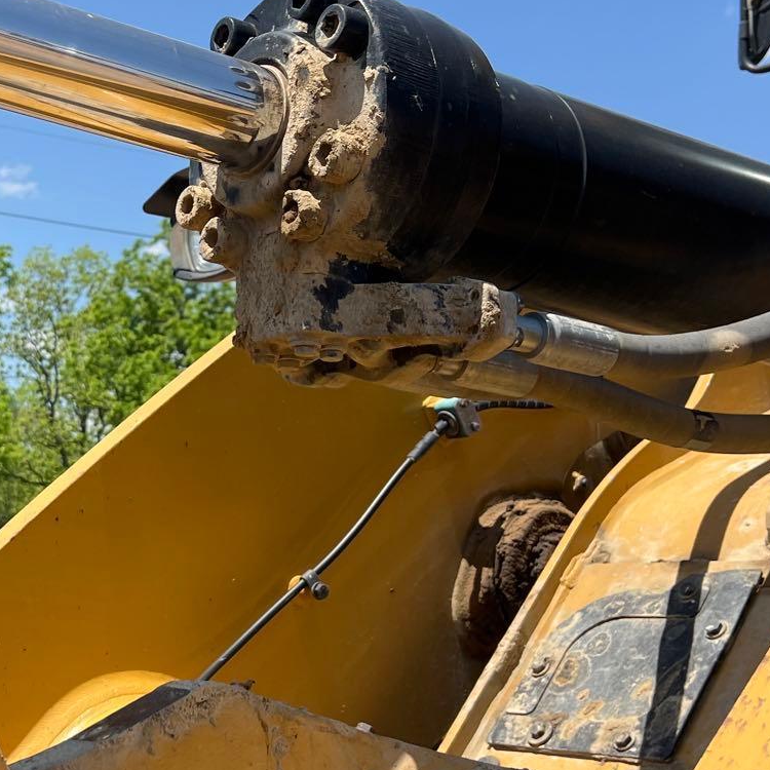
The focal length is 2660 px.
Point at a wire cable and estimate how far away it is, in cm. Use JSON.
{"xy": [338, 548], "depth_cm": 345.2}
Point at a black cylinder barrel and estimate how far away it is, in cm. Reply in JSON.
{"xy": [603, 201], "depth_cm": 264.3}
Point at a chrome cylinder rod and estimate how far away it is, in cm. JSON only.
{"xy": [26, 51], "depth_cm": 233.1}
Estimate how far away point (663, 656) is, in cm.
290.2
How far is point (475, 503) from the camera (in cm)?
370.1
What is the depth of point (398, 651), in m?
3.66
